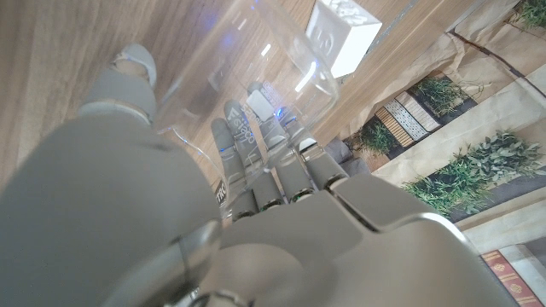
Say whether the spot at pixel [361, 95] sits closer to the lens than the spot at pixel [366, 27] does. Return a boolean.
false
The spot at pixel [390, 149] farther than the spot at pixel [357, 89] by?
3.4in
Out of the spot at pixel [479, 161] and the white box at [343, 31], which is closer in?
the white box at [343, 31]
distance camera the spot at pixel [145, 21]
5.1in
Guess how far the spot at pixel [172, 29] is from the lens.
5.6in
